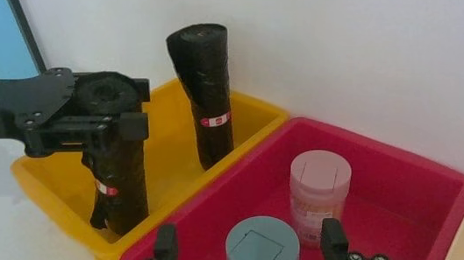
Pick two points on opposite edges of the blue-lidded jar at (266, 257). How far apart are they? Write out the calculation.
Real size ≈ 4.5 cm
Edge pixels: (228, 259), (299, 256)
Apparent size = sqrt((299 - 228)^2 + (259 - 256)^2) = 71 px
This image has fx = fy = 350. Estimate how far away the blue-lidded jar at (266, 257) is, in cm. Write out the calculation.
Distance from the camera = focal length * real size / apparent size = 350 * 4.5 / 71 = 22.2 cm
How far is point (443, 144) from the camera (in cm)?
27.8
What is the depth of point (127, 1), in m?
0.462
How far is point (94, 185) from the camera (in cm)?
39.0
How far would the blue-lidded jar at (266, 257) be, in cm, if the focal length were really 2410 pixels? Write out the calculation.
Distance from the camera = focal length * real size / apparent size = 2410 * 4.5 / 71 = 152.7 cm
